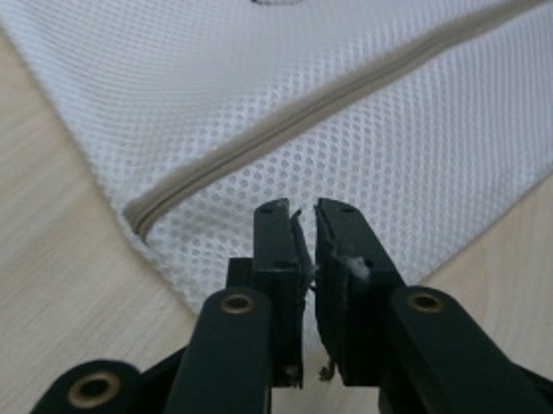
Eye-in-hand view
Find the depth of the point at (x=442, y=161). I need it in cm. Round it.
18

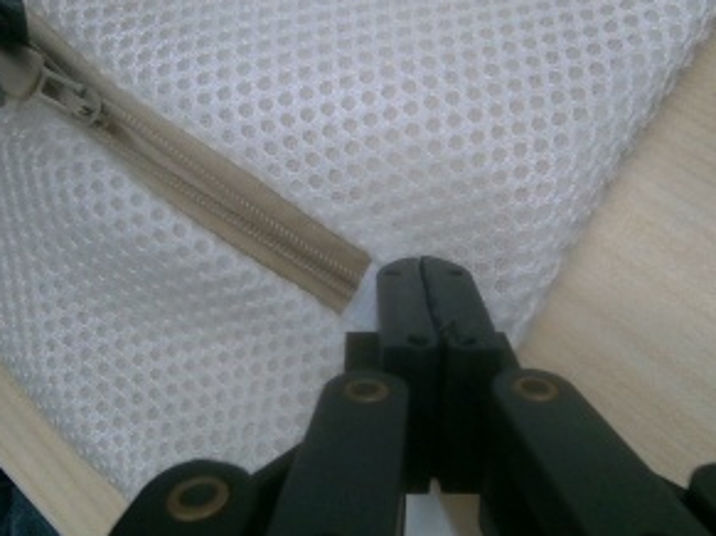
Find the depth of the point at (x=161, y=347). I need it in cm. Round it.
12

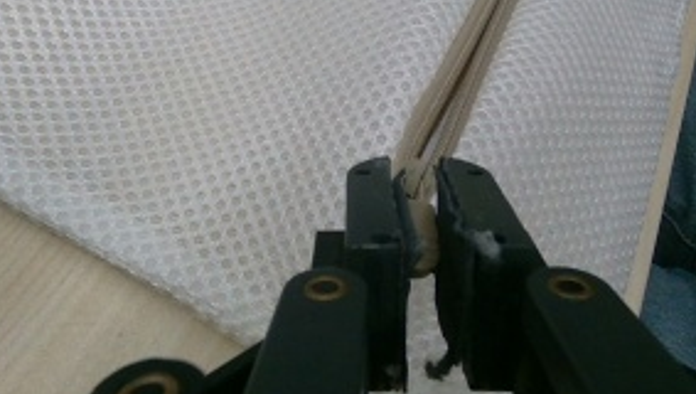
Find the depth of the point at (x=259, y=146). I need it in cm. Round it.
16

